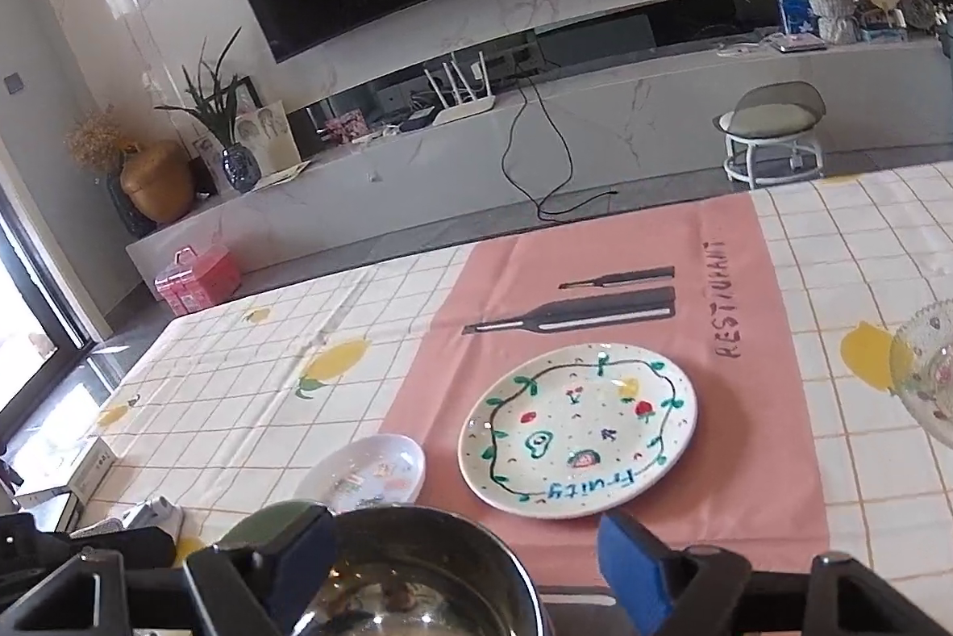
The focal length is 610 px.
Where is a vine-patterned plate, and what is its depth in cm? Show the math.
Location: (569, 437)
Opposite edges: (463, 475), (691, 387)
Size in the image = √((691 - 463)² + (475 - 387)²) = 244 px
Real size ≈ 14.8 cm
Distance = focal length × real size / size in the image = 610 × 14.8 / 244 = 37.0 cm
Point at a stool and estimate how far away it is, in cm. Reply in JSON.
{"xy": [776, 116], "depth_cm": 120.4}
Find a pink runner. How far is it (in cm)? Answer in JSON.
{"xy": [744, 487], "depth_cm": 29.3}
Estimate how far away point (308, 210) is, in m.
2.033
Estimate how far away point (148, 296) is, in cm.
253.0
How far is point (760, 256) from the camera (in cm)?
45.3
